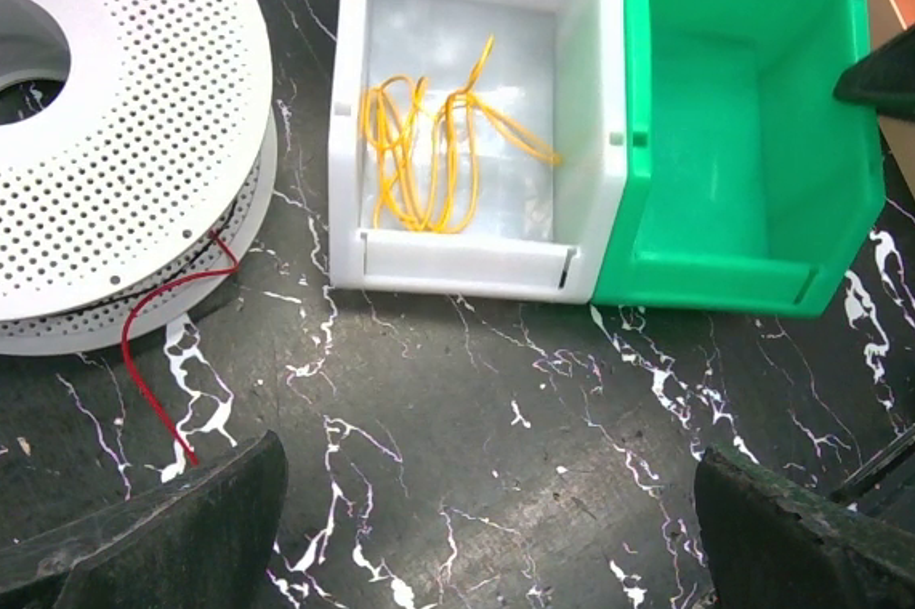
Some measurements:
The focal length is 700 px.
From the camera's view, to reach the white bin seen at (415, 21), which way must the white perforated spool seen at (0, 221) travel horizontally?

Right

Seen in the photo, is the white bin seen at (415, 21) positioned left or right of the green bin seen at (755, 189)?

Left

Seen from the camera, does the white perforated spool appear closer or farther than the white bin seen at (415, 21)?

Closer

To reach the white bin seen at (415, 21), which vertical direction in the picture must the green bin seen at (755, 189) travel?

Up

